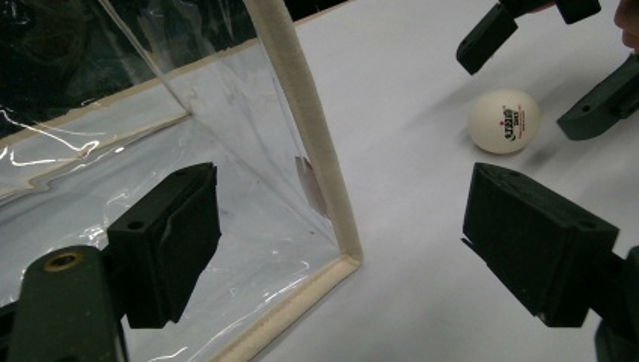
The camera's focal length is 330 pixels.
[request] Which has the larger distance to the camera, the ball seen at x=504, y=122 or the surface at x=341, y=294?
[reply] ball seen at x=504, y=122
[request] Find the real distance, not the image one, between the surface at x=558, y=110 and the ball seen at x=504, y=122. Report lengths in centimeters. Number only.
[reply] 8
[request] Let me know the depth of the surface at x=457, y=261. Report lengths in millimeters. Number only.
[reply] 161
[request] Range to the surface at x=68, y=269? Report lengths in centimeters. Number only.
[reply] 6
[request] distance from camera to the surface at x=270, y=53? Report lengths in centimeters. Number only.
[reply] 10
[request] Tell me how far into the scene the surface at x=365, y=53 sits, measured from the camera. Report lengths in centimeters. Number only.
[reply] 37
